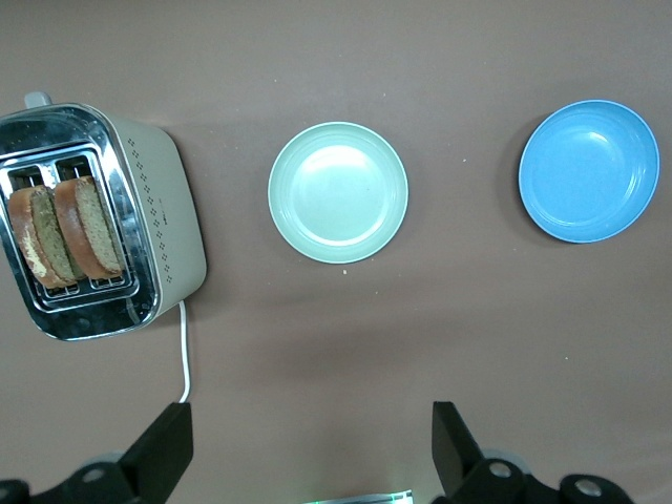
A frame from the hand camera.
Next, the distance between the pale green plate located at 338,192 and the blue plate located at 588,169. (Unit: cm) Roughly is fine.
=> 36 centimetres
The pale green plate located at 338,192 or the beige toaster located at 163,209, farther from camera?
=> the pale green plate
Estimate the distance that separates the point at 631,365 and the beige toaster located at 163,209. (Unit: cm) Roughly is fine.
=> 73 centimetres
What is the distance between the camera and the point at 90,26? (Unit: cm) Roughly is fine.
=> 56 centimetres
